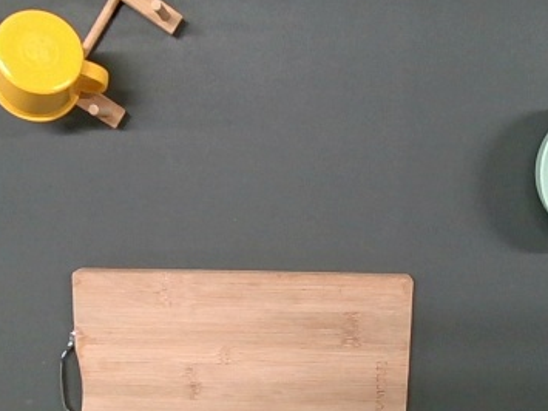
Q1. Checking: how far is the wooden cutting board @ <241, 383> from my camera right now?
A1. 23.0 in

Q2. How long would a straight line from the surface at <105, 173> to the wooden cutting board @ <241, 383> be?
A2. 9.7 in

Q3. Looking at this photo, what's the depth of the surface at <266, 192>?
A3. 22.8 in

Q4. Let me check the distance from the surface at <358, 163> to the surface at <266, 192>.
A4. 3.6 in

